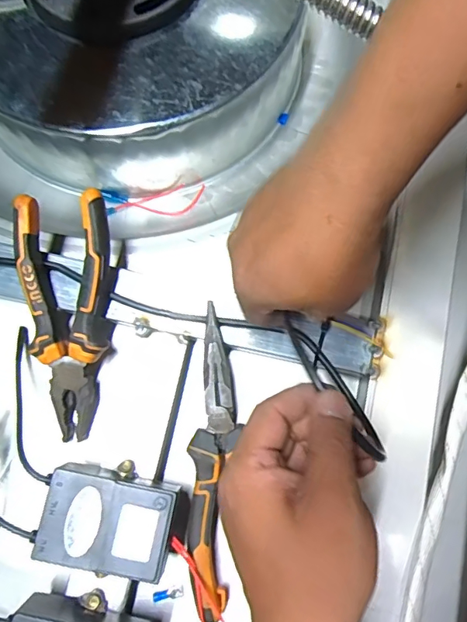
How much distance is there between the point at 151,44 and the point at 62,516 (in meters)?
0.349

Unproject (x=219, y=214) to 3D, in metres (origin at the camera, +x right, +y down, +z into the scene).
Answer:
(-0.012, -0.087, 0.424)

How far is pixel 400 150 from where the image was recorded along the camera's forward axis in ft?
0.624

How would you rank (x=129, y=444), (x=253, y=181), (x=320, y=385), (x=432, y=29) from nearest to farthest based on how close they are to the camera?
(x=432, y=29) → (x=320, y=385) → (x=129, y=444) → (x=253, y=181)

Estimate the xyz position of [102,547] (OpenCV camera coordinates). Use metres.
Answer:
(-0.080, 0.143, 0.286)

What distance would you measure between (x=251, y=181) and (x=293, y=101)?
0.332ft

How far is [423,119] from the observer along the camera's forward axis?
18.2 centimetres

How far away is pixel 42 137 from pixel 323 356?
0.909 ft

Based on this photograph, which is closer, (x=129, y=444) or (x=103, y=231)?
(x=103, y=231)

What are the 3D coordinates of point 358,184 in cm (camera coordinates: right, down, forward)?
(5.3, -5.4, 20.1)

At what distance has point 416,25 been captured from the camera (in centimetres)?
16.7

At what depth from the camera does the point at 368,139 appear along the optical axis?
192mm

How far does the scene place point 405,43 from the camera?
6.74 inches

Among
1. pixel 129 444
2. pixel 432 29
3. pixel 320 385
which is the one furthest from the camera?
pixel 129 444

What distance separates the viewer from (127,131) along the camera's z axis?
0.358 m

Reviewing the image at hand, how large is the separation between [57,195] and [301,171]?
30.1 centimetres

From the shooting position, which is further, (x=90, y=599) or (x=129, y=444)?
(x=129, y=444)

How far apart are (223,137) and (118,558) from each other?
0.326m

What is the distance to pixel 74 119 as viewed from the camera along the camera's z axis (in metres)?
0.359

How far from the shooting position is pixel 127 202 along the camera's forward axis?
440mm

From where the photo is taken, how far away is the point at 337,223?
0.210 meters

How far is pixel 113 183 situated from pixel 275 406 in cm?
27.8

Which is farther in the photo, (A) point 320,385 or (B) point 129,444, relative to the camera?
(B) point 129,444
